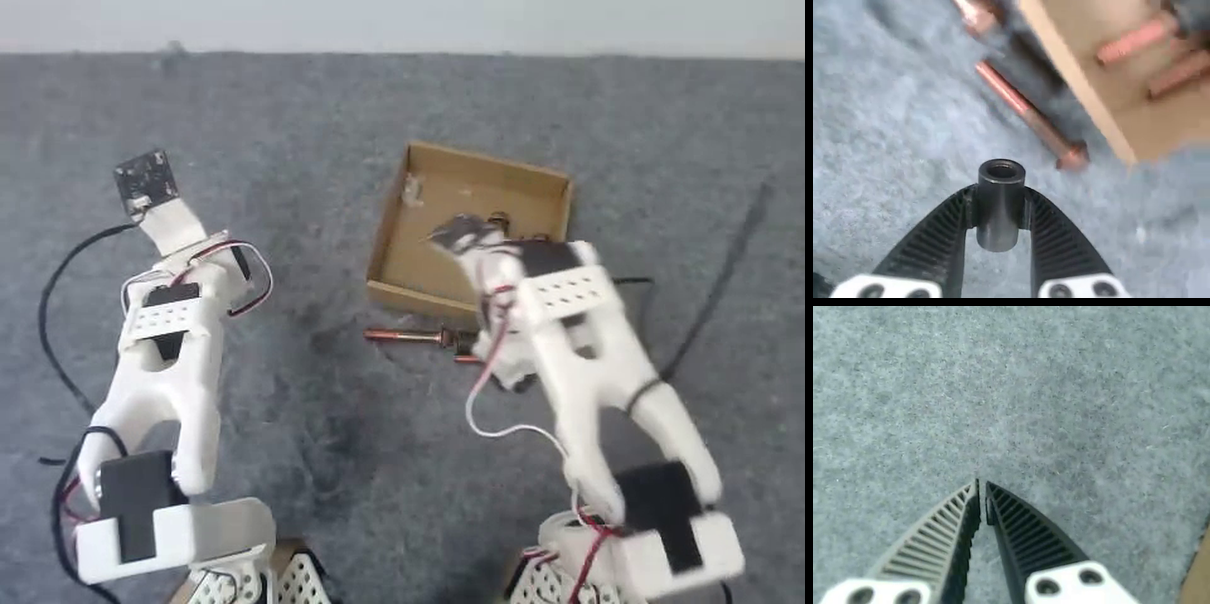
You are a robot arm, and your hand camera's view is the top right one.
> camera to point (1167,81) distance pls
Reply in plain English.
Point (1167,81) sits about 0.128 meters away.
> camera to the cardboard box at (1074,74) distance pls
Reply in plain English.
The cardboard box at (1074,74) sits about 0.097 meters away.
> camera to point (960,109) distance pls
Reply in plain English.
Point (960,109) sits about 0.146 meters away.
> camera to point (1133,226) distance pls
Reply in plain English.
Point (1133,226) sits about 0.173 meters away.
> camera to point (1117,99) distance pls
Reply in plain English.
Point (1117,99) sits about 0.138 meters away.
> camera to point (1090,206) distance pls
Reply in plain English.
Point (1090,206) sits about 0.169 meters away.
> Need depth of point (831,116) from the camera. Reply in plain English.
About 0.150 meters.
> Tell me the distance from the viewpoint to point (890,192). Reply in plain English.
I'd say 0.170 meters.
